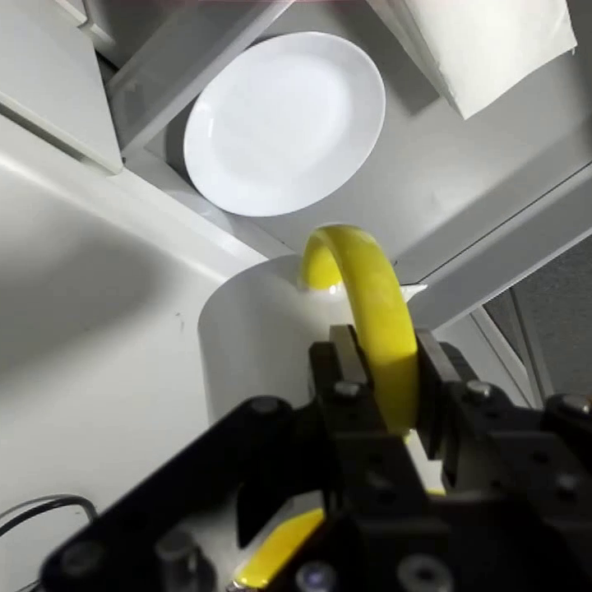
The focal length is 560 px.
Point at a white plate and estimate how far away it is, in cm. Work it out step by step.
Location: (286, 116)
Endpoints: (209, 200), (360, 49)
Size in the image = √((360 - 209)² + (200 - 49)²) = 214 px
True size ≈ 18.4 cm
Depth = focal length × true size / size in the image = 560 × 18.4 / 214 = 48.1 cm
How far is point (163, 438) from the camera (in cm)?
48.3
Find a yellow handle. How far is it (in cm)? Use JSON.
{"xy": [344, 256], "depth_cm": 16.6}
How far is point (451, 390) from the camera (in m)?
0.127
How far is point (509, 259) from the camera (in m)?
0.753
